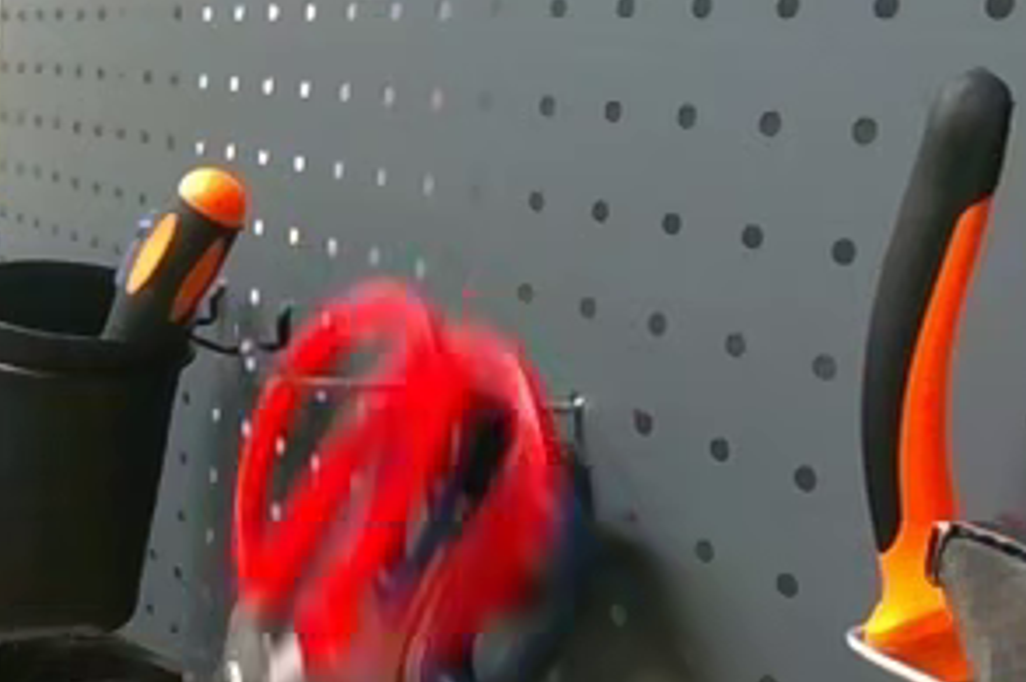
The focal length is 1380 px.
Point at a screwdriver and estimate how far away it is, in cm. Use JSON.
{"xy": [176, 264], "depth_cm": 41.6}
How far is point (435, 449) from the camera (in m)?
0.322
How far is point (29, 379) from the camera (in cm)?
42.4
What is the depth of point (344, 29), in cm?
41.8
